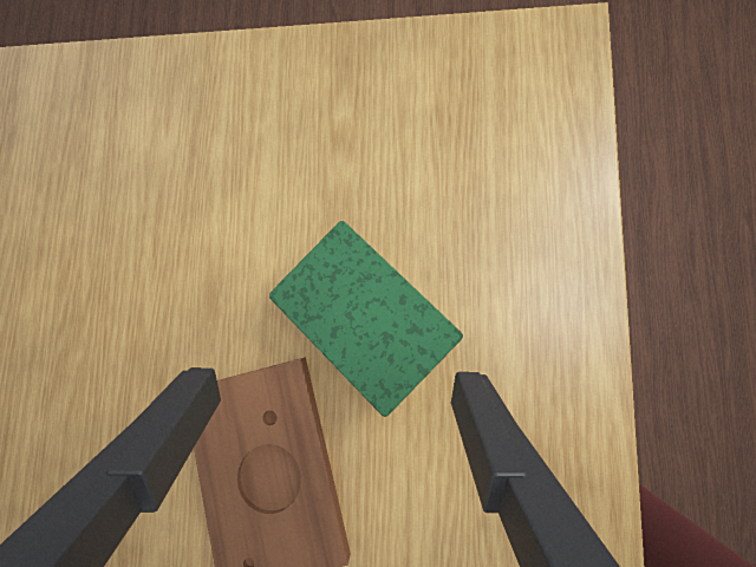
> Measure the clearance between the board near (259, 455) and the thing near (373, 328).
18 mm
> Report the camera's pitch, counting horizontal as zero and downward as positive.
82°
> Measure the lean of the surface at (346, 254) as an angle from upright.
90°
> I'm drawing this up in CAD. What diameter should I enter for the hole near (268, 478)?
39 mm
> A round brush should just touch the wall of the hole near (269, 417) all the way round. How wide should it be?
9 mm
